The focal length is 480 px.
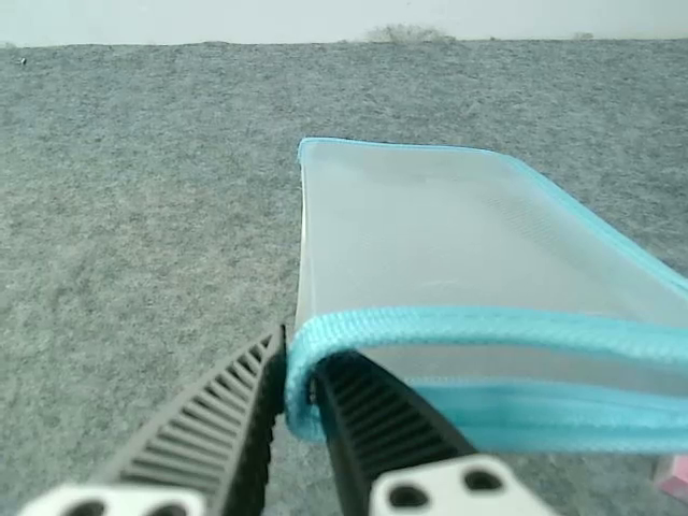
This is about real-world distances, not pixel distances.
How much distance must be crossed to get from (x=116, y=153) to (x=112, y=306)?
112mm

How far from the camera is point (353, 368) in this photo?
0.11 m

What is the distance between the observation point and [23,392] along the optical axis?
20.1 cm

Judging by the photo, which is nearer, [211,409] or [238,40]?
[211,409]

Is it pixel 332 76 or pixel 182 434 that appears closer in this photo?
pixel 182 434

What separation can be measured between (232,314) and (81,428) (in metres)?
0.07

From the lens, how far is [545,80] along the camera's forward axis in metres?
0.32

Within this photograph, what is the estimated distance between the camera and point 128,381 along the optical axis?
7.97 inches

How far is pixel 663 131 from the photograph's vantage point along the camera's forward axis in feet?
0.93

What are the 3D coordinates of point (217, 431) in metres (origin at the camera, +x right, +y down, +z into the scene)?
(-0.023, 0.031, 0.088)

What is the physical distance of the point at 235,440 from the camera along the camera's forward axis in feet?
0.28

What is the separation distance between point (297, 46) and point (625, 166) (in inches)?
9.45

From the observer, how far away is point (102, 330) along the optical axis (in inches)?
8.54

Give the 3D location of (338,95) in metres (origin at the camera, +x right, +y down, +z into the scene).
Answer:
(-0.003, -0.113, 0.327)

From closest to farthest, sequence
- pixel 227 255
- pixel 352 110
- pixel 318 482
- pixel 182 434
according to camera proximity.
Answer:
pixel 182 434 → pixel 318 482 → pixel 227 255 → pixel 352 110

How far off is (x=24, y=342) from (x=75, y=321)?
0.074ft

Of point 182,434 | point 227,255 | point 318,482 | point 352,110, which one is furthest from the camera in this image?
point 352,110

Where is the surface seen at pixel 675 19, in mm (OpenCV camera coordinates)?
(255, -186, 368)

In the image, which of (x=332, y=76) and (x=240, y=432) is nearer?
(x=240, y=432)

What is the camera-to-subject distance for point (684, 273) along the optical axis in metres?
0.23

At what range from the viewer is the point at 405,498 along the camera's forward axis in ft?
0.24

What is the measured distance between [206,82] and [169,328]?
0.20m

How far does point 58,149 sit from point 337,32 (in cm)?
22.2
